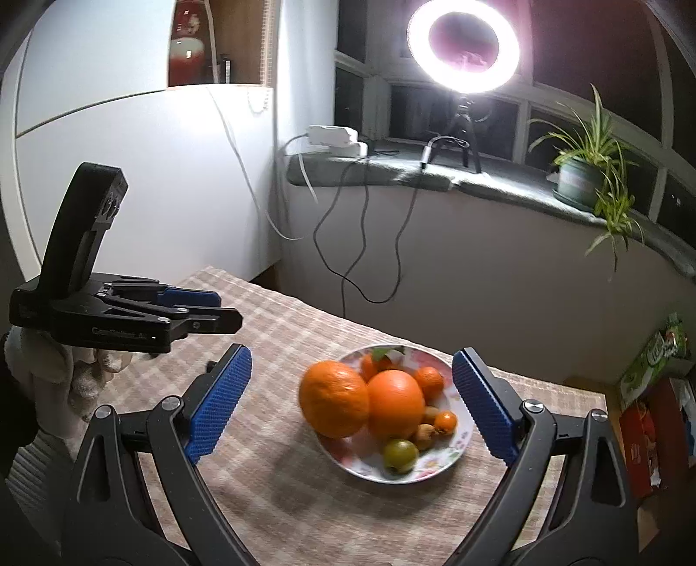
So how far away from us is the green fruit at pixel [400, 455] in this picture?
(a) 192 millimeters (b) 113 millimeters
a
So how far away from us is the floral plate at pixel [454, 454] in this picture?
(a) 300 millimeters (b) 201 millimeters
b
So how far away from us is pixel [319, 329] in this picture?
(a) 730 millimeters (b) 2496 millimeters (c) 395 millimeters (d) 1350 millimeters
c
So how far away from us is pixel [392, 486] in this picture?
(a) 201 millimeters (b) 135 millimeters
a
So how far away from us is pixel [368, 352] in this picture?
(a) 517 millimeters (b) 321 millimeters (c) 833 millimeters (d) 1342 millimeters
b
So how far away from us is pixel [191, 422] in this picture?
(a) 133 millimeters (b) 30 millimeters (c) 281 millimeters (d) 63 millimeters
d
